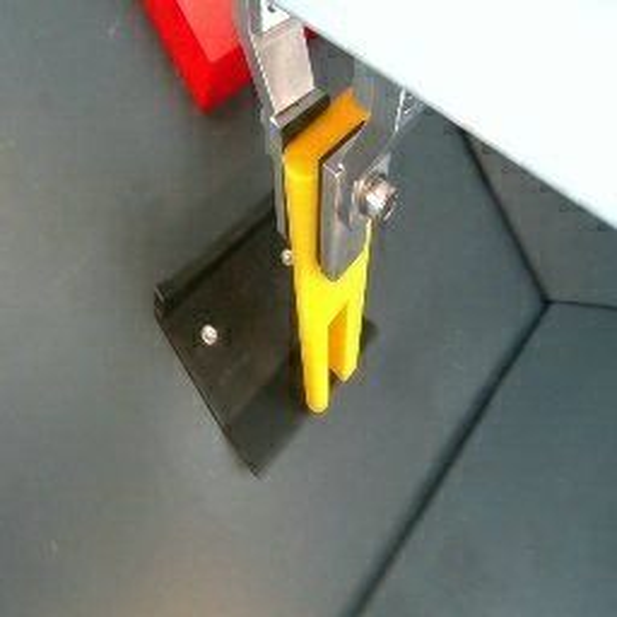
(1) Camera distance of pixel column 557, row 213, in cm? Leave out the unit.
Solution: 38
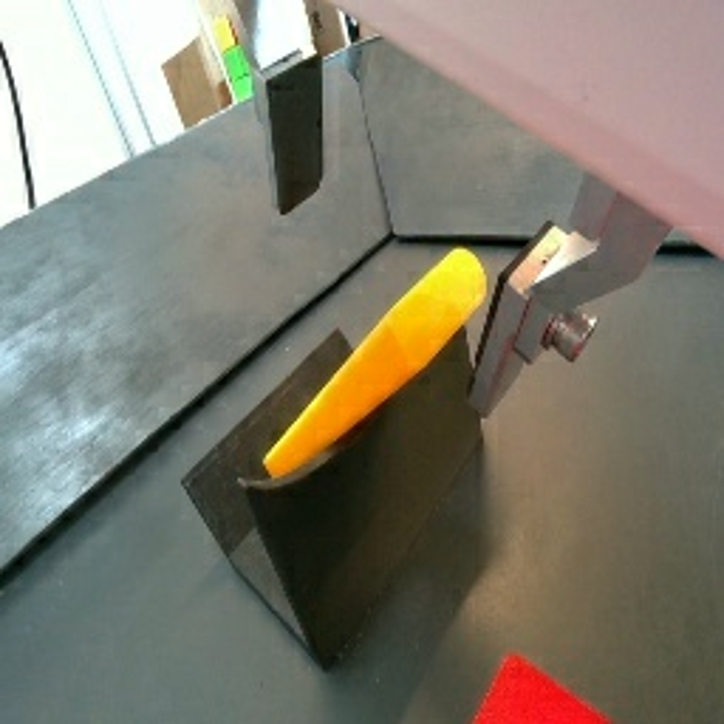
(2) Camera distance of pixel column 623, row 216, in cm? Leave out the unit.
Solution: 8
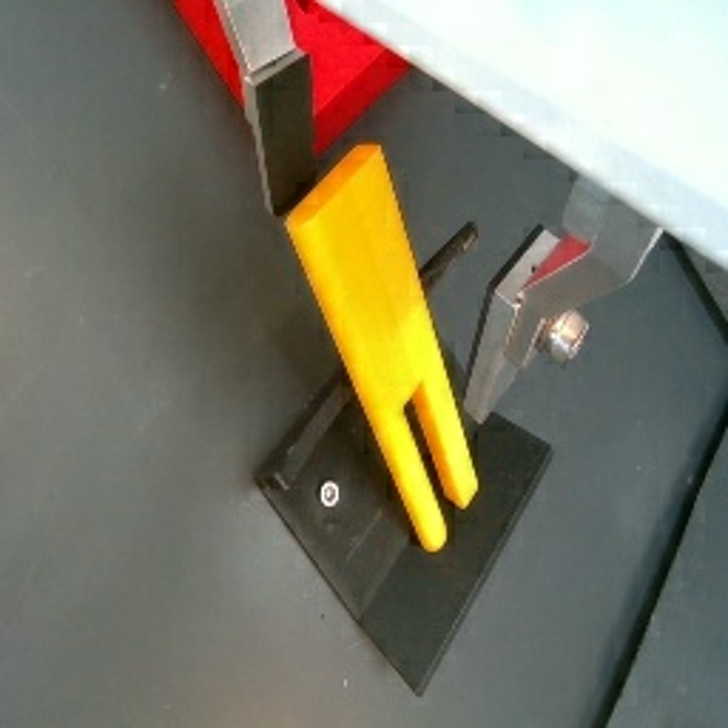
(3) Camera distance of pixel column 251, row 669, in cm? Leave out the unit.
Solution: 21
